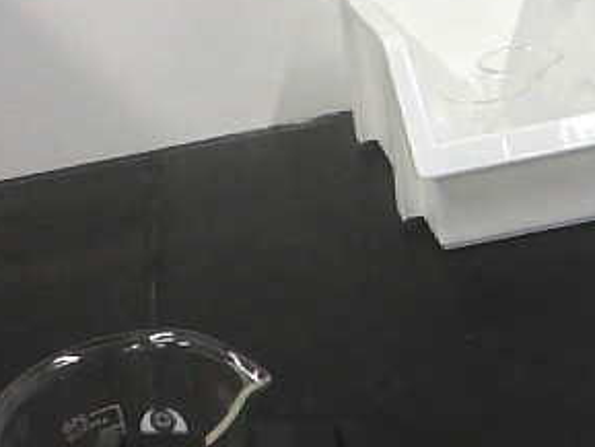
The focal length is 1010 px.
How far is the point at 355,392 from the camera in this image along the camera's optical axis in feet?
1.461

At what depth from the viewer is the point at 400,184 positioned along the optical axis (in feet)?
1.931

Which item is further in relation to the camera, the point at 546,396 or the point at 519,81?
the point at 519,81

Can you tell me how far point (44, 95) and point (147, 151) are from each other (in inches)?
3.49

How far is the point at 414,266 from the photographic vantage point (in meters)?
0.541

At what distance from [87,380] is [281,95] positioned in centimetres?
49.3

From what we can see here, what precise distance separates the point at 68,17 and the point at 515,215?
37.4 centimetres

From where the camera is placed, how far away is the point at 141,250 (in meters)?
0.614

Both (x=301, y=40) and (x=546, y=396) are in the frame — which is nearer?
(x=546, y=396)

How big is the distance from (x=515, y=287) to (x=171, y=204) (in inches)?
10.13

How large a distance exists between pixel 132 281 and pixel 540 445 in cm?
26.9

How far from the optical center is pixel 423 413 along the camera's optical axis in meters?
0.424

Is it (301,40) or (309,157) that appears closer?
(309,157)

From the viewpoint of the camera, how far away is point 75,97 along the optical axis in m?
0.763

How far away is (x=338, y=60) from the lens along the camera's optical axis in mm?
778

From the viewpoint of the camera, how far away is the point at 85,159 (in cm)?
78.1

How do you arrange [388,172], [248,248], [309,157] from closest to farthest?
[248,248] < [388,172] < [309,157]

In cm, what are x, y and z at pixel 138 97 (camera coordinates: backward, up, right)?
(-76.9, 9.6, -11.9)

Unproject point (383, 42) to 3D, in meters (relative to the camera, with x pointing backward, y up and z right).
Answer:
(-0.534, 0.094, 0.046)

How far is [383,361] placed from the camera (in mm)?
462

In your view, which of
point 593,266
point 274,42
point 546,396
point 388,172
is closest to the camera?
point 546,396

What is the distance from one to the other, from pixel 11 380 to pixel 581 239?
301 mm

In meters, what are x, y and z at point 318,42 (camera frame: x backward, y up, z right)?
(-0.770, 0.137, 0.017)
